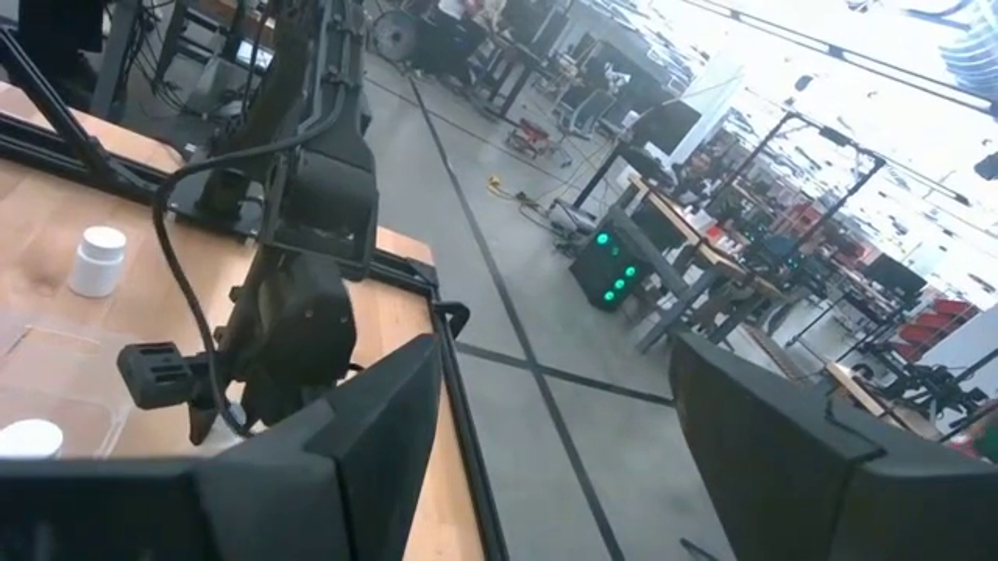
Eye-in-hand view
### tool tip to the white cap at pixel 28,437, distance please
40.8 centimetres.

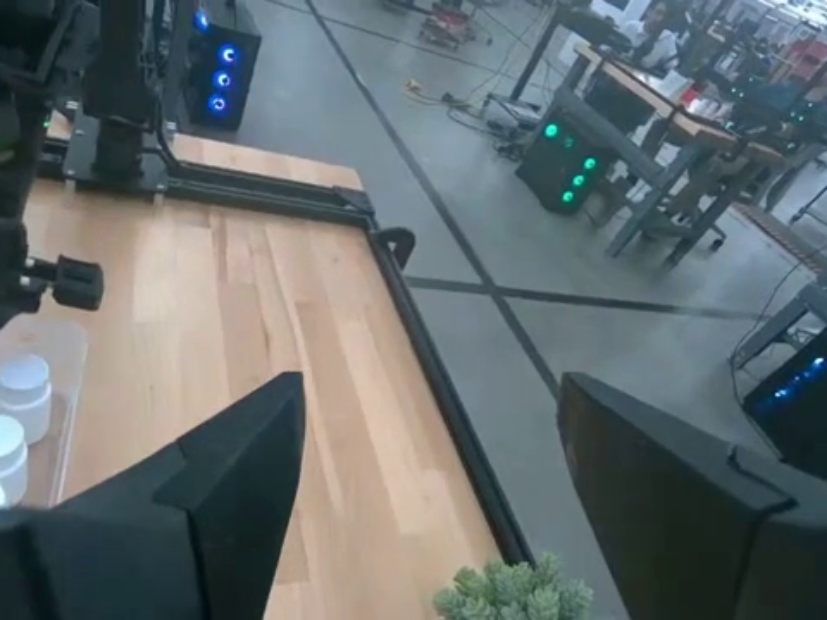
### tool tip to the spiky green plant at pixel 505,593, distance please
33.2 centimetres.

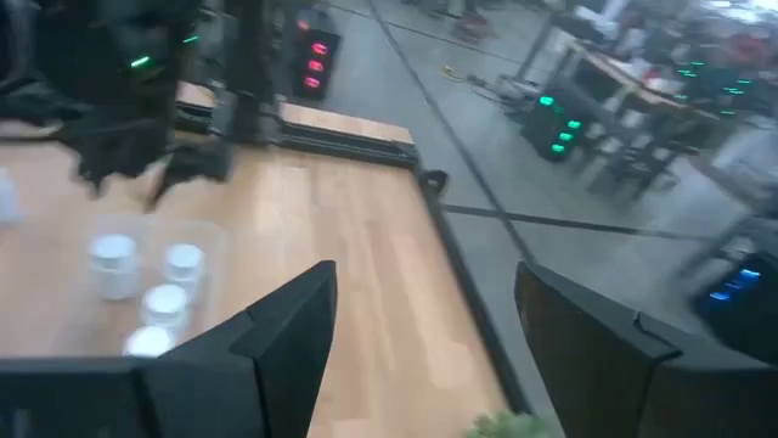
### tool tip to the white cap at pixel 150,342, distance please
35.9 centimetres.

